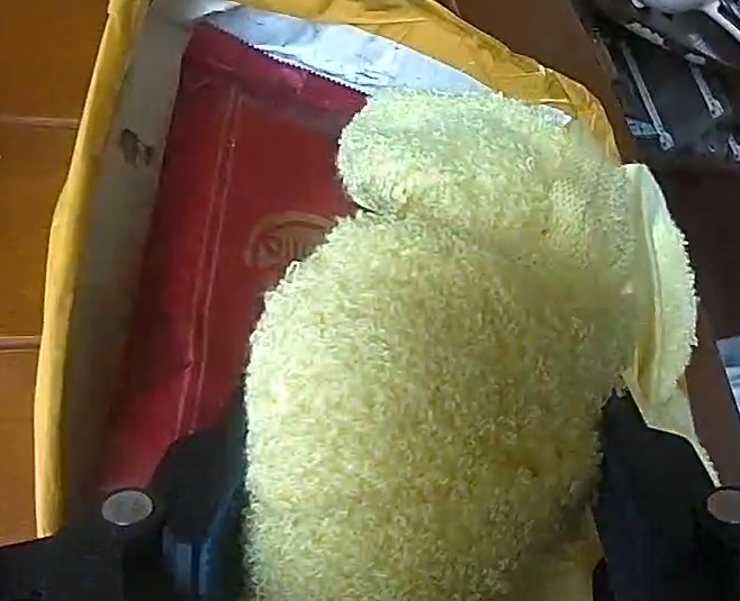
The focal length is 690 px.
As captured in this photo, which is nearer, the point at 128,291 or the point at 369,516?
the point at 369,516

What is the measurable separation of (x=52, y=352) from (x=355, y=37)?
0.156m

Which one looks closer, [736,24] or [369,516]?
[369,516]

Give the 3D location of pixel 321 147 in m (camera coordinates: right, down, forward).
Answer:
(-0.015, -0.044, 0.199)

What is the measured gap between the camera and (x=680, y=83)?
5.150ft

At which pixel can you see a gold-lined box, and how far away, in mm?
[96,134], 131 mm

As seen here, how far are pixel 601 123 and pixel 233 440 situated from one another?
0.694 feet

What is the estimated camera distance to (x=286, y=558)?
0.280ft

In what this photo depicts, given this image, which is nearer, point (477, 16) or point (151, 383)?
point (151, 383)

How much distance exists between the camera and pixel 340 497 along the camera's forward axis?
83 millimetres

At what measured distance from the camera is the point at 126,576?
7.1cm

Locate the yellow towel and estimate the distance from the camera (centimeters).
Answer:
[433,412], 8.3 centimeters

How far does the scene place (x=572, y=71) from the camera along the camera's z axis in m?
0.343

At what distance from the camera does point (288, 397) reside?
85mm

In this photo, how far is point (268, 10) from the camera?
20.3 cm

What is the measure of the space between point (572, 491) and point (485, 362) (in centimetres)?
2.5

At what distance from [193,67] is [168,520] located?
158 millimetres

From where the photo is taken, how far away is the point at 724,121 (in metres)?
1.574

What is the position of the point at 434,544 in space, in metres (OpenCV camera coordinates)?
(0.008, 0.031, 0.085)
